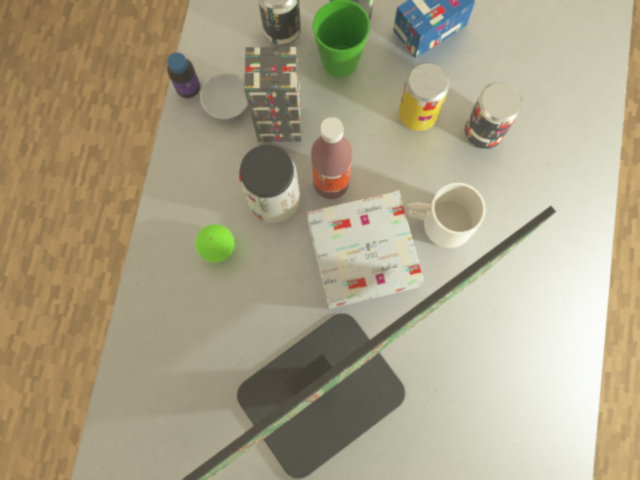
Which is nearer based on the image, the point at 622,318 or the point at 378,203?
the point at 378,203

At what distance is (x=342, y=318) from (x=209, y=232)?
0.25 m

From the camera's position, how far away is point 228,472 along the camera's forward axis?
104.9cm

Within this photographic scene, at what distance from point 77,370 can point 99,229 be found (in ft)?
1.31

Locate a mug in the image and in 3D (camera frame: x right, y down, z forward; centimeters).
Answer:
(452, 213), at (21.5, -4.3, 113.4)

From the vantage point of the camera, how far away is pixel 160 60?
2.12 m

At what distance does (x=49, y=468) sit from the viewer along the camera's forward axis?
6.084 ft

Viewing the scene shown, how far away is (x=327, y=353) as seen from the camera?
107.8 centimetres

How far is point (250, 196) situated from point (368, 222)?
185 mm

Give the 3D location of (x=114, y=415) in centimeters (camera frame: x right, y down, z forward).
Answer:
(-31.5, 26.9, 107.0)

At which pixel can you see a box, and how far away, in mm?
(364, 249), 1056 mm

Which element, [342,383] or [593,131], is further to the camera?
[593,131]

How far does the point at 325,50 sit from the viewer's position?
109.6 cm

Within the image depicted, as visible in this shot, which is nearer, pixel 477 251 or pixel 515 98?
pixel 515 98

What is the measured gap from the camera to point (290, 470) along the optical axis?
1.04 meters

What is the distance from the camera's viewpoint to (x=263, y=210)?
1065mm

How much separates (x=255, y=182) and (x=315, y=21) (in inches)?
11.46

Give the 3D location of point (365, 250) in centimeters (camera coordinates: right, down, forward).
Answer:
(6.9, 1.6, 105.5)

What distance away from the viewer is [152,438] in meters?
1.06
